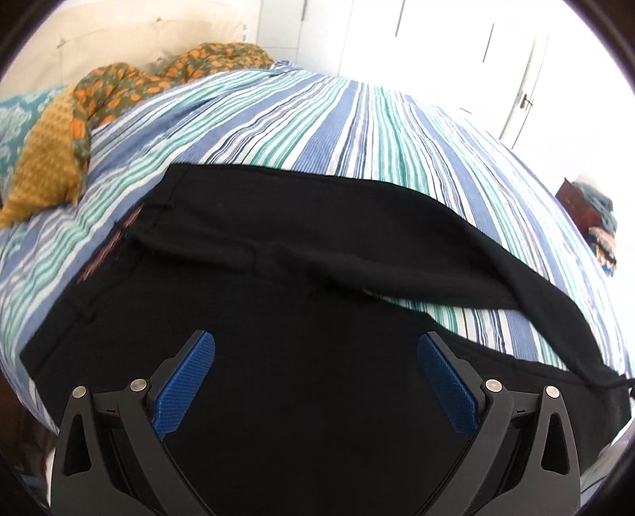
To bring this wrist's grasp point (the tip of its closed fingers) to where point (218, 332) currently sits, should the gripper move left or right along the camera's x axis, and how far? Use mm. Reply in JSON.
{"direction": "left", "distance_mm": 68}

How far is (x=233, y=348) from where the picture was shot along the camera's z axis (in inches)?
6.15

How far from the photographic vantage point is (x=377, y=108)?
739 mm

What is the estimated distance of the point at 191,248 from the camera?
20.1 cm

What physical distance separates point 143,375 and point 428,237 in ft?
1.059

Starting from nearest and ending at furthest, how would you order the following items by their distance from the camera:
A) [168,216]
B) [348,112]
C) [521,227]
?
[168,216], [521,227], [348,112]

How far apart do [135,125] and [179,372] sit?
53.9cm

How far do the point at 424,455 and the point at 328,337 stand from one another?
11.9 cm

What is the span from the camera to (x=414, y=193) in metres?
0.297

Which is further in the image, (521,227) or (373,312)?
(521,227)

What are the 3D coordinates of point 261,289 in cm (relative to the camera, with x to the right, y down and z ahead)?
(-4.2, 2.2, 18.9)

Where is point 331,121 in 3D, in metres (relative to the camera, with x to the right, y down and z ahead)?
(0.041, -0.340, 0.524)

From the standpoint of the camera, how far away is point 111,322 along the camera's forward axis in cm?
14.3

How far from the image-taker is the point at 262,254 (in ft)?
0.681

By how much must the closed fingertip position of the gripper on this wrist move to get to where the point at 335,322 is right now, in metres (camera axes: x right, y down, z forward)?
(0.016, 0.012, 0.052)

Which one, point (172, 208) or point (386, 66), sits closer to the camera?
point (172, 208)

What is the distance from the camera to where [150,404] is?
2.11 inches

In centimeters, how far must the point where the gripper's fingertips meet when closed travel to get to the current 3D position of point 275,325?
5.2

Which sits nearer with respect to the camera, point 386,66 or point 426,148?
point 426,148

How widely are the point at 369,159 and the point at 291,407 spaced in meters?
0.406

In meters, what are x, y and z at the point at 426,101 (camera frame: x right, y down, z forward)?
(0.693, -0.985, 1.154)

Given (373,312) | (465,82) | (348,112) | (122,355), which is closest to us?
(122,355)

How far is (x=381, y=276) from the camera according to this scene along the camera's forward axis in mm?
219

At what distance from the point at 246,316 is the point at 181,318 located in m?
0.051

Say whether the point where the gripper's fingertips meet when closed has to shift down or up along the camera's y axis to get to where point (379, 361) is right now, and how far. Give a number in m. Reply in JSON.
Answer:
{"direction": "down", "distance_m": 0.040}

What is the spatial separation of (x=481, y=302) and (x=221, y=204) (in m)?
0.321

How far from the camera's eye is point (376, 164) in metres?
0.401
